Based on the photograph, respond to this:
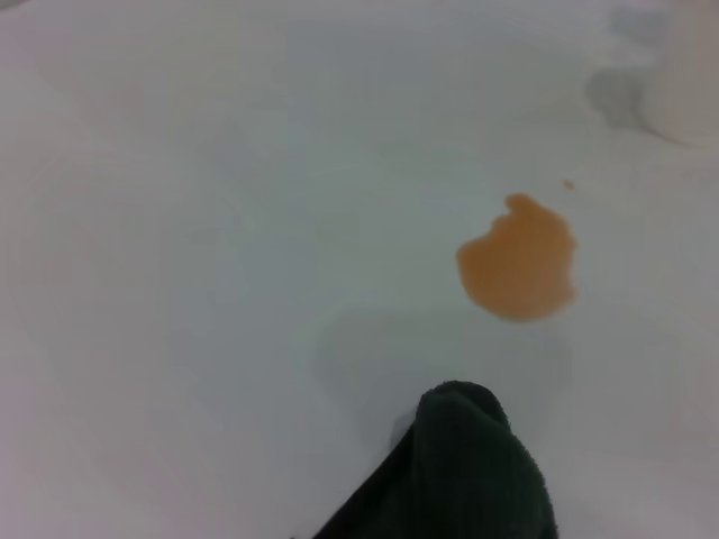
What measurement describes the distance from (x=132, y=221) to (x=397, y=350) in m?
0.131

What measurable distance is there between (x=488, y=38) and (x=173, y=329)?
299 millimetres

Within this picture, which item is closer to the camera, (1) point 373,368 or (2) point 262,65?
(1) point 373,368

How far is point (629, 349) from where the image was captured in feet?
0.936

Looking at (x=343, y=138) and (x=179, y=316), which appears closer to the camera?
(x=179, y=316)

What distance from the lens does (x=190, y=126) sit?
1.159ft

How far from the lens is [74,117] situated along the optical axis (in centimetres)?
34.7

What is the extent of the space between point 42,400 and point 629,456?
0.690 feet

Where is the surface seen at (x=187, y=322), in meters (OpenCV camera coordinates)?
(-0.065, 0.020, 0.270)

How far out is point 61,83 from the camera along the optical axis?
0.365 m

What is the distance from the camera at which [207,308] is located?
0.904 feet

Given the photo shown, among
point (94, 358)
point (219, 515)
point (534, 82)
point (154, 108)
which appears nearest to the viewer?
point (219, 515)

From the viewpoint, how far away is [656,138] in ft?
1.289

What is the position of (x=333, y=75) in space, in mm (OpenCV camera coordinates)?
(-11, -115, 400)

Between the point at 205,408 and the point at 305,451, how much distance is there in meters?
0.039

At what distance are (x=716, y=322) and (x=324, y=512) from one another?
0.632ft

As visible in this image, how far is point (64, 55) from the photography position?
1.255 feet

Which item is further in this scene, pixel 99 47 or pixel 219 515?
pixel 99 47

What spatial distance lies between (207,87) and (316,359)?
0.189 meters

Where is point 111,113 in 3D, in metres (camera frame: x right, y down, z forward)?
(-0.123, -0.081, 0.352)

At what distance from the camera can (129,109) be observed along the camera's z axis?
35.7 centimetres

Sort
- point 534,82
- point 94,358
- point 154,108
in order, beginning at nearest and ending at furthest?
point 94,358 < point 154,108 < point 534,82

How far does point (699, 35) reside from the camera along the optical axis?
34.5 centimetres
